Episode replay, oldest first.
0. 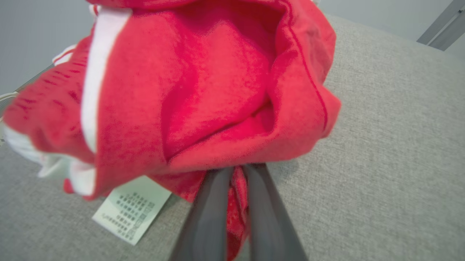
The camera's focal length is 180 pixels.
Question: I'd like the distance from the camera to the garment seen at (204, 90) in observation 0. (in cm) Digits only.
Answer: 7.3

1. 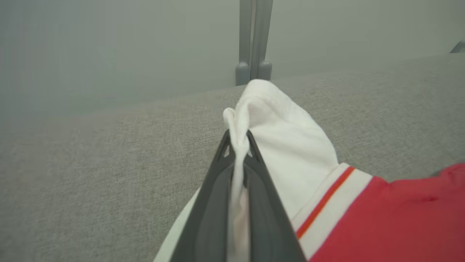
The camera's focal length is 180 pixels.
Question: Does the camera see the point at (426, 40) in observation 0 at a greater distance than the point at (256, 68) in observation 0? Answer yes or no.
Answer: yes

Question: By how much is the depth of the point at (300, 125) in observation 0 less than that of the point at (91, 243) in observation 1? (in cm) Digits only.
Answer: 4.5

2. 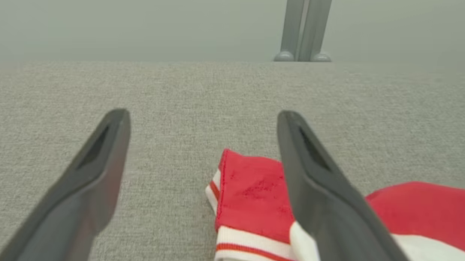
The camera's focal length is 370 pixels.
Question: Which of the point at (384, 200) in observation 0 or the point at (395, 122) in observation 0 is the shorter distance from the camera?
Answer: point at (384, 200) in observation 0

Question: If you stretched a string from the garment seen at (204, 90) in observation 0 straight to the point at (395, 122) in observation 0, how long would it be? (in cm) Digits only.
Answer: 15.2

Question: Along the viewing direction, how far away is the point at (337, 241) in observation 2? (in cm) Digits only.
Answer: 7.5

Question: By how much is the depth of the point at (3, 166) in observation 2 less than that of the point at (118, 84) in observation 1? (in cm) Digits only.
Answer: 22.4

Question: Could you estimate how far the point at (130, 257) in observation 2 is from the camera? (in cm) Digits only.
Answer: 19.4

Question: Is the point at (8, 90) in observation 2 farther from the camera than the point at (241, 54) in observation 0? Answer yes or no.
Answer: yes

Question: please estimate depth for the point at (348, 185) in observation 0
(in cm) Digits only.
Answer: 10.8

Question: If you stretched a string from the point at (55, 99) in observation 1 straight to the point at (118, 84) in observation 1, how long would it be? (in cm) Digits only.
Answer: 17.3

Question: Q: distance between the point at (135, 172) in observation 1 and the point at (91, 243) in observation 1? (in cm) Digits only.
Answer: 5.4

